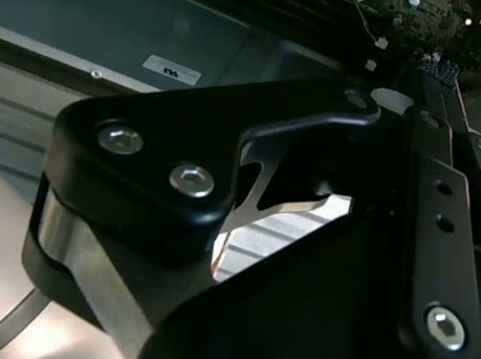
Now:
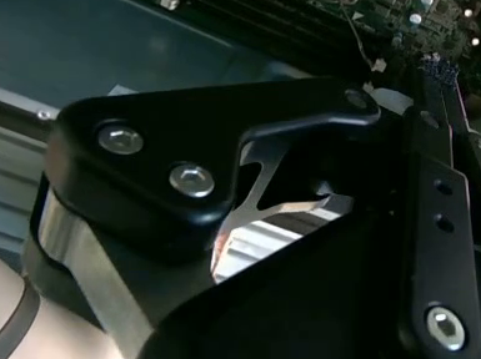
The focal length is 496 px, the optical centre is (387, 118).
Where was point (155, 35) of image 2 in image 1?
[180, 15]
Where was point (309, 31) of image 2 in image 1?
[318, 13]
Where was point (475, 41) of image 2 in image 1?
[468, 21]
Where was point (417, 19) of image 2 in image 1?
[416, 1]
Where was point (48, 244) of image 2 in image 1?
on the gripper
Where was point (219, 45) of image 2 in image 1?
[236, 25]
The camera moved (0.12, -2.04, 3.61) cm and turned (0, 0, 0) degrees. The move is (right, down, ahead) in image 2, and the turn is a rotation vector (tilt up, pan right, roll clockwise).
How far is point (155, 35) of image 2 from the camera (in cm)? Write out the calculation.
Match in image 1: (180, 15)
Lens distortion: small
Corrected for the turn = (180, 15) rotated by (0, 0, 0) degrees = (180, 15)
Shift in x = 180 - 155 = 25 px
Pixels from centre = 180 - 387 = -207 px
Depth = (focal length * move right - pixels from centre * move ahead) / shift = (496 * 0.12 - (-207) * 3.61) / 25 = (59.52 - (-747.27)) / 25 = 806.79 / 25 = 32.3 cm
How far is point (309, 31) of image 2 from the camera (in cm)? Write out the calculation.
Match in image 1: (318, 13)
Lens distortion: small
Corrected for the turn = (318, 13) rotated by (0, 0, 0) degrees = (318, 13)
Shift in y = 13 - 31 = -18 px
Pixels from centre = 13 - 118 = -105 px
Depth = (focal length * move down - pixels from centre * move ahead) / shift = (496 * (-2.04) - (-105) * 3.61) / (-18) = (-1011.84 - (-379.05)) / (-18) = -632.79 / (-18) = 35.2 cm
